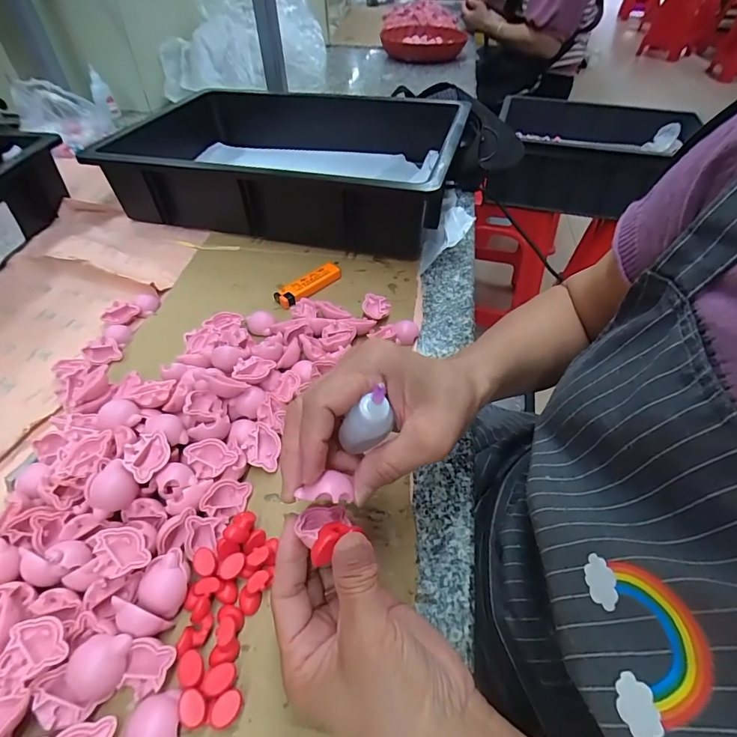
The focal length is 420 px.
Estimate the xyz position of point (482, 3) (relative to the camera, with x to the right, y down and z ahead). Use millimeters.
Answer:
(459, -1467, 1687)

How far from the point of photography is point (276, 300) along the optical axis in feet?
1.515

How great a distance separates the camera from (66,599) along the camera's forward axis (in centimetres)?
24.5

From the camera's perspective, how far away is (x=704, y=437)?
0.178 m

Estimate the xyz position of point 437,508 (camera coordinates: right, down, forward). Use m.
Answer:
(0.051, 0.104, 0.311)

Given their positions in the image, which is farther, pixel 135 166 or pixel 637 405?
pixel 135 166

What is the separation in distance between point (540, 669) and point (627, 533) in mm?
140

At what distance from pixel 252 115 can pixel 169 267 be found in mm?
350

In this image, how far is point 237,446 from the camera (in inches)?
12.49

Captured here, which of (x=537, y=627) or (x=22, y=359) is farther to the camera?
(x=22, y=359)

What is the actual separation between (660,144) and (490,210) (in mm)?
603

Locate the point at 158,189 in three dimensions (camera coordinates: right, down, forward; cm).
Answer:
(-25.9, -22.1, 51.7)

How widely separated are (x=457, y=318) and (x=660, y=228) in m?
0.216

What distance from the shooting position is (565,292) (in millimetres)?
379

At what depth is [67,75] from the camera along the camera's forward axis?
83.3cm

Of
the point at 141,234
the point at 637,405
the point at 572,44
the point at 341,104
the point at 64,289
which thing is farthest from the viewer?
the point at 572,44

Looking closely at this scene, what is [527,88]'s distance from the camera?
1.543 meters

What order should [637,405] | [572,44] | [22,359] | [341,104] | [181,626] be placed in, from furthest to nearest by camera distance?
[572,44] → [341,104] → [22,359] → [181,626] → [637,405]

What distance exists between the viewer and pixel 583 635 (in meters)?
0.192

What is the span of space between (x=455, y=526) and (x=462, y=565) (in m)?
0.027

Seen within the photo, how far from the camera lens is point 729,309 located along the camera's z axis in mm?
190

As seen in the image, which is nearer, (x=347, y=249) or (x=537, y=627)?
(x=537, y=627)

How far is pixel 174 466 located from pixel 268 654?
0.135 metres
